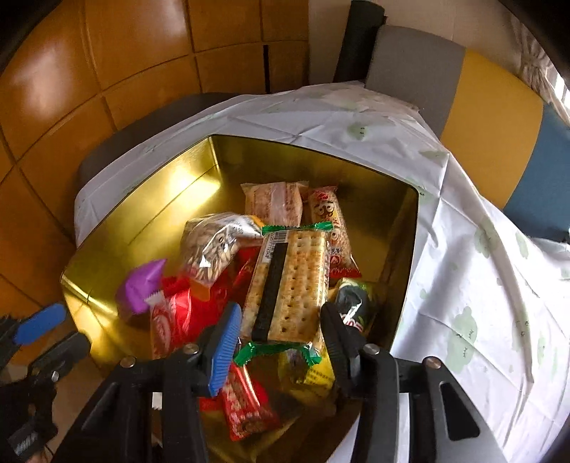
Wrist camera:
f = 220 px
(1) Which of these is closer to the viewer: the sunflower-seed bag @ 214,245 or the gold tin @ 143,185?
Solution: The sunflower-seed bag.
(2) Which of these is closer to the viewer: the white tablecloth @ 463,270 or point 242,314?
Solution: Point 242,314.
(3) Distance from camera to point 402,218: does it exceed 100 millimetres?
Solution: yes
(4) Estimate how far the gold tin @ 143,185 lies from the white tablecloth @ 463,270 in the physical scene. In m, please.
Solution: ~0.385 metres
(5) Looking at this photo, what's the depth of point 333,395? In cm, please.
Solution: Looks like 11.5 centimetres.
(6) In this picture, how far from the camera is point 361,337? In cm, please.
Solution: Roughly 8.3 centimetres from the viewpoint.
